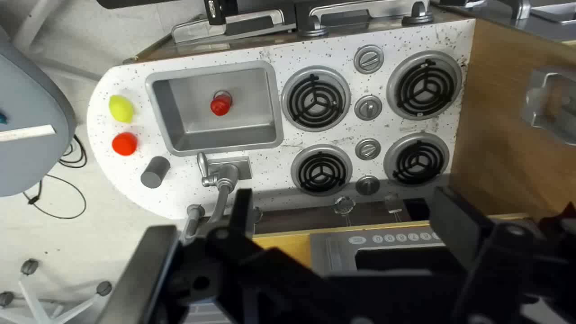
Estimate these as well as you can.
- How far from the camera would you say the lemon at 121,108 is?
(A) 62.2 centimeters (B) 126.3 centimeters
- A
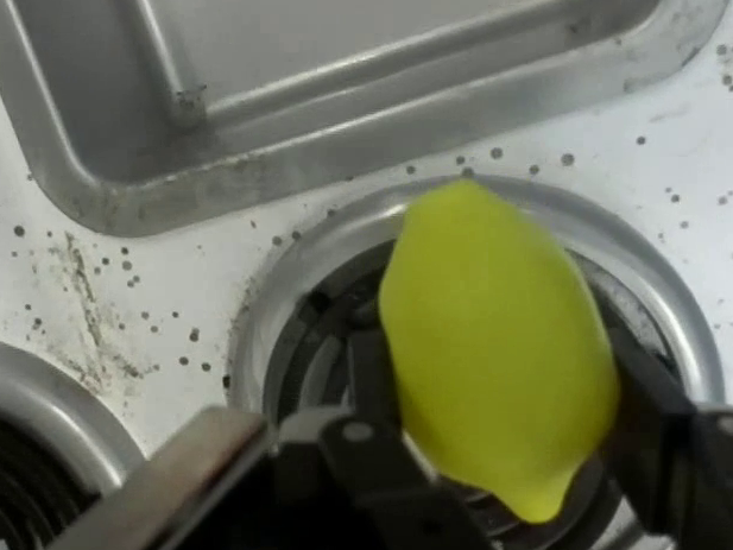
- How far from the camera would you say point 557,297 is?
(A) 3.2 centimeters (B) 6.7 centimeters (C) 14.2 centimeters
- C
